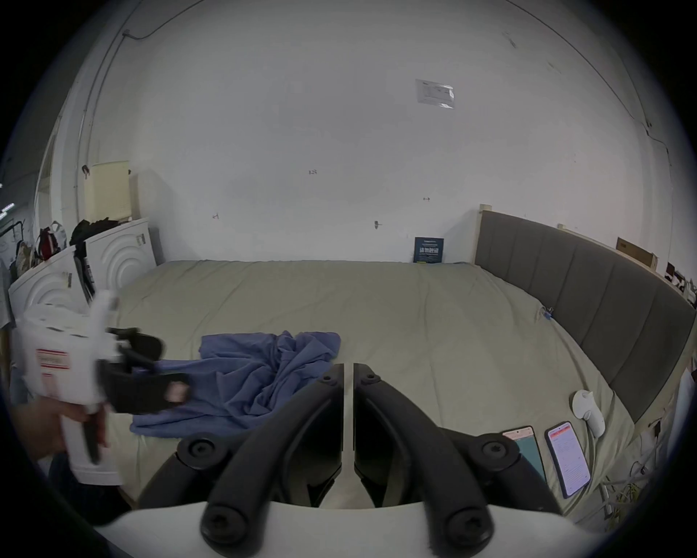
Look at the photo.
[INFO] the spot at (x=188, y=295) vs the spot at (x=318, y=263) nearer: spot at (x=188, y=295)
[INFO] depth reading for the spot at (x=453, y=424) (inches): 10.5
[INFO] closer one (the spot at (x=465, y=241), the spot at (x=430, y=298)): spot at (x=430, y=298)
[INFO] camera range to the spot at (x=449, y=220) (inches): 41.3
[INFO] depth reading for the spot at (x=285, y=189) (inches): 40.1
